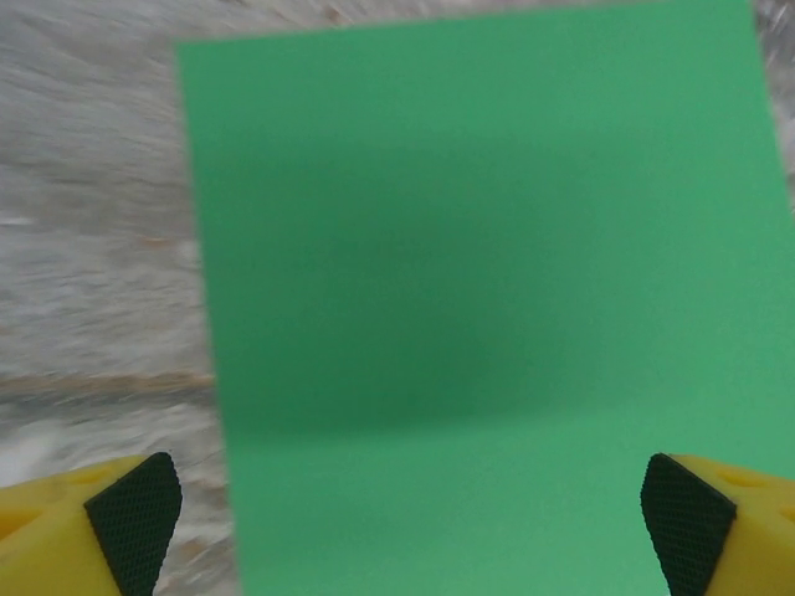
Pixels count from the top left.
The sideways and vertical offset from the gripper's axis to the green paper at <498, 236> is 1.1 inches to the right and 0.9 inches up.
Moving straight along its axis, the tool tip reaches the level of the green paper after 3.0 inches.
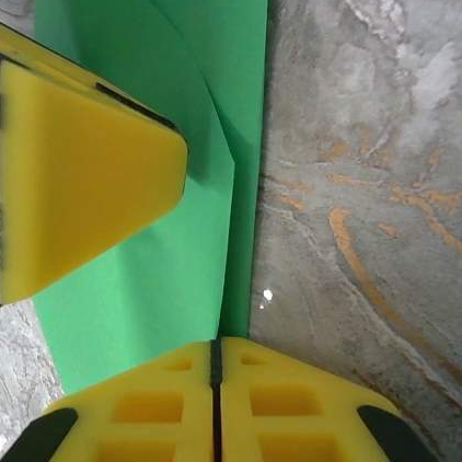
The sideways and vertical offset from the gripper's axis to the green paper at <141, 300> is 0.8 inches to the left and 0.1 inches up.
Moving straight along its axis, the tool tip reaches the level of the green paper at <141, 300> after 0.7 inches.
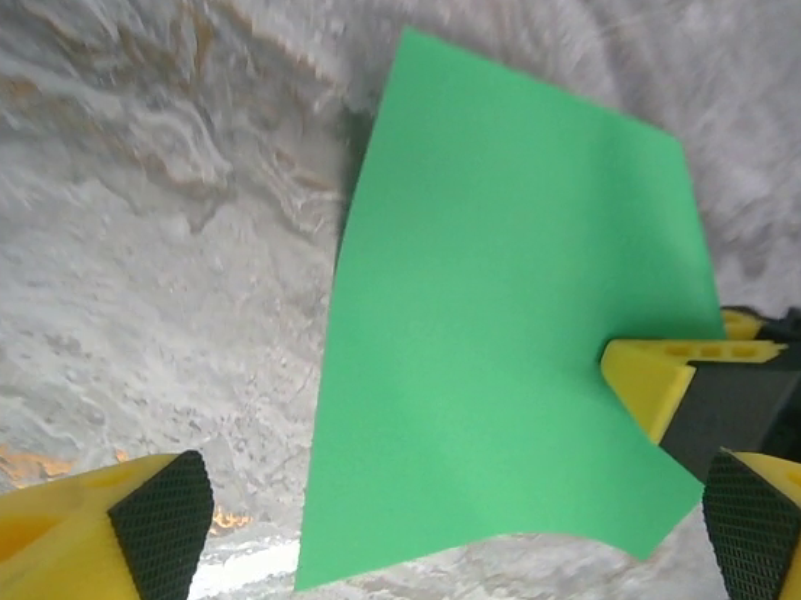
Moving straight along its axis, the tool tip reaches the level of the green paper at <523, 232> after 5.1 inches.
